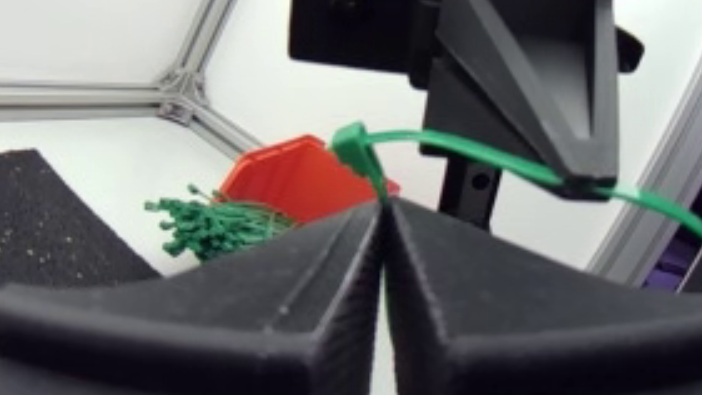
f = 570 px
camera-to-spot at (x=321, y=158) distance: 74.5cm
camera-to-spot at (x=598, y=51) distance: 12.2cm
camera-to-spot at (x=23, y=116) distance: 63.1cm
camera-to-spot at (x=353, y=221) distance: 9.5cm
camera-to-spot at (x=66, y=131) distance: 67.3cm
